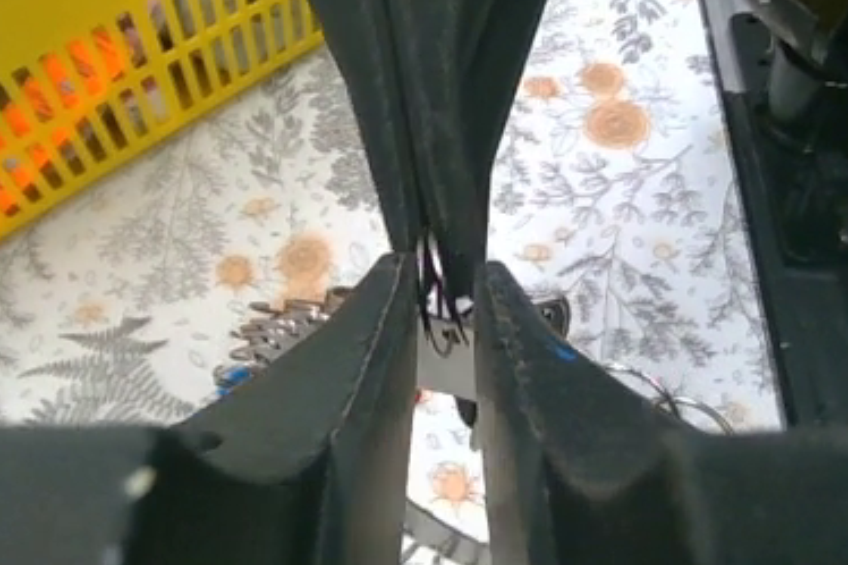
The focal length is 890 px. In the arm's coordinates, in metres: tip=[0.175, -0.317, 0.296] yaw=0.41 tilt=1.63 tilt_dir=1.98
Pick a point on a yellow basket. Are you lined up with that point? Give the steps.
Yellow basket: at (44, 10)
Spot straight below the gripper: (444, 281)
Offset right in the picture: about -0.218 m
Offset up in the picture: about 0.267 m
Picture right, in the arm's axes = (cos(yaw), sin(yaw)) = (cos(0.41), sin(0.41)) = (0.917, 0.399)
Picture up, in the arm's axes = (-sin(yaw), cos(yaw)) = (-0.399, 0.917)
Move = offset right * picture right + offset up * picture up = -0.218 * (0.917, 0.399) + 0.267 * (-0.399, 0.917) = (-0.306, 0.158) m
Goal = tip + move = (0.175, -0.317) + (-0.306, 0.158) = (-0.131, -0.159) m
Length of the move = sqrt((-0.306)^2 + 0.158^2) = 0.344 m
Lined up (within 0.02 m)? 0.344 >= 0.02, so no
